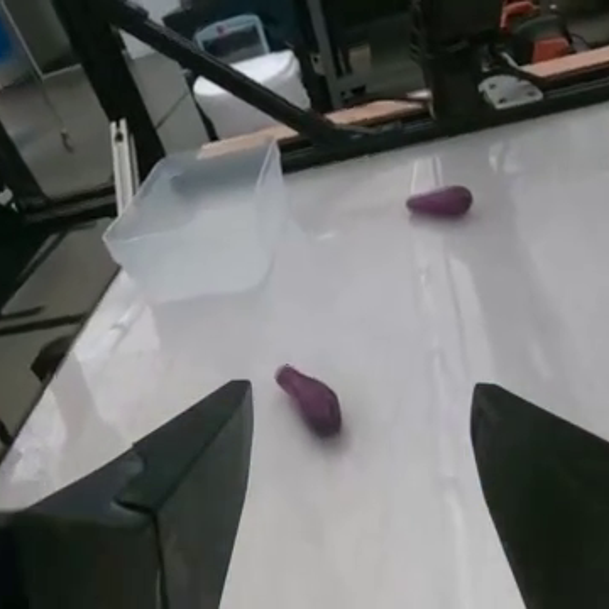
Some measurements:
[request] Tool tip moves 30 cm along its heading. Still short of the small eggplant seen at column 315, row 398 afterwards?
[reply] no
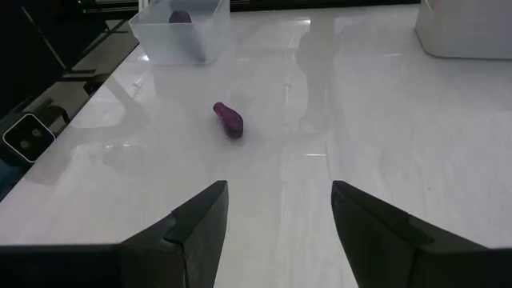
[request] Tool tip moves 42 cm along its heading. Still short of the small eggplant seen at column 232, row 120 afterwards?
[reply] no
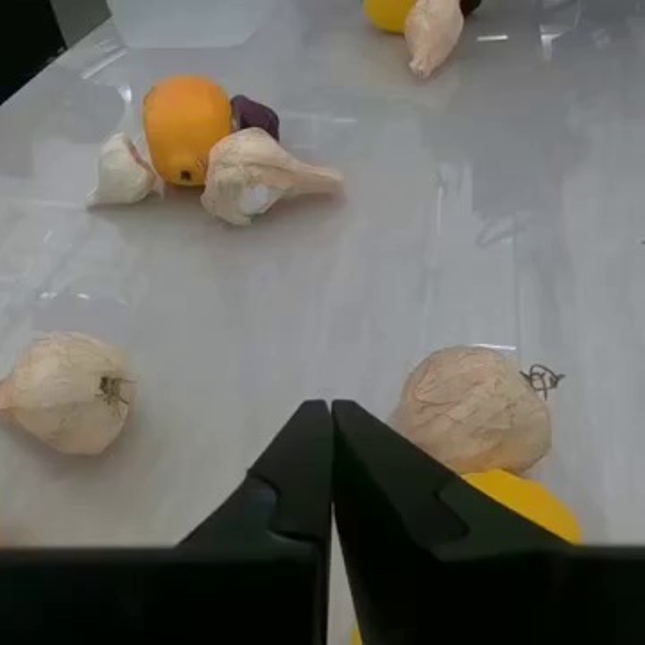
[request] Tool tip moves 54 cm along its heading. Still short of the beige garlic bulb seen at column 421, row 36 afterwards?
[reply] no
